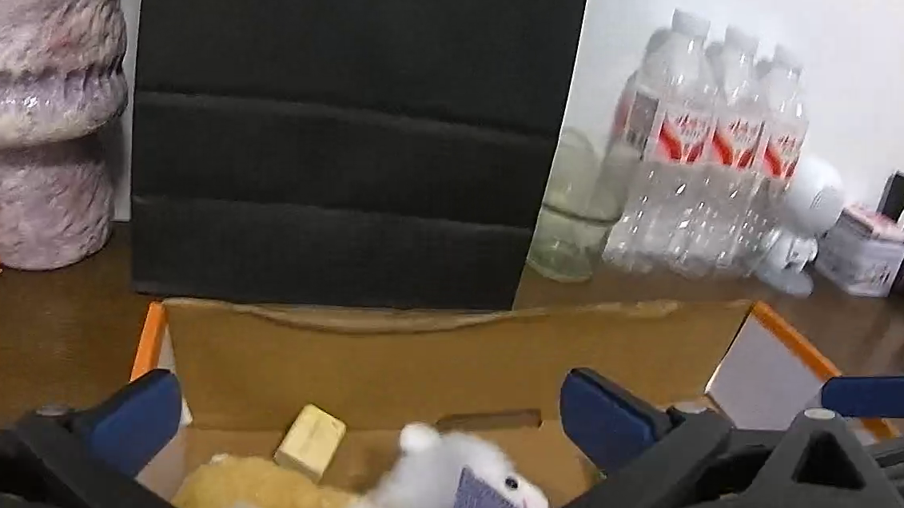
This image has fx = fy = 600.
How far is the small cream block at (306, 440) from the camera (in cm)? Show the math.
True span ≈ 2.4 cm
Edges: (288, 430), (334, 456)
Span in pixels = √((334 − 288)² + (456 − 430)²) = 53 px
Distance = focal length × true span / span in pixels = 600 × 2.4 / 53 = 27.2 cm
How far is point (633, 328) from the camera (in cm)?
28.7
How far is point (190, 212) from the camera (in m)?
0.35
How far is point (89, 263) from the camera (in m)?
0.39
